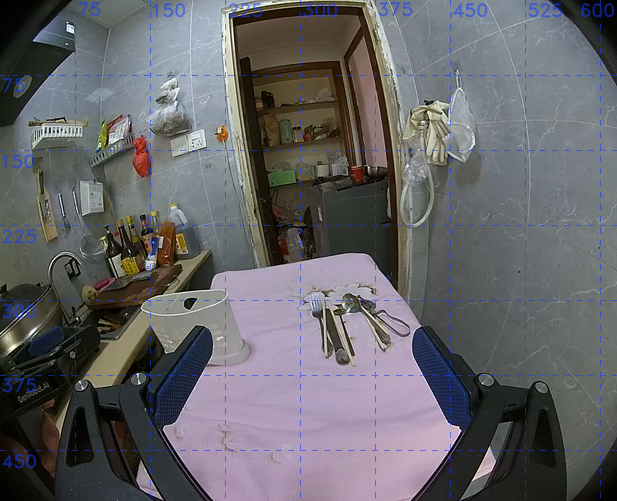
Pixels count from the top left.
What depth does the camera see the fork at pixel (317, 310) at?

20.2 in

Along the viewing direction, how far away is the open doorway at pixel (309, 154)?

85.3 in

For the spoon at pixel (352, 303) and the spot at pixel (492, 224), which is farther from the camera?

The spot at pixel (492, 224)

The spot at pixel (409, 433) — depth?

8.5 in

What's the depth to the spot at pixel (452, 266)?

35.3 in

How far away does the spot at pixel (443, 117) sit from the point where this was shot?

24.5 in

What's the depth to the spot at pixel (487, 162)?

22.0 in

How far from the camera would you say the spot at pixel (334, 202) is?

53.7 in

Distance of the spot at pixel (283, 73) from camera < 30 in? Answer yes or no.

No

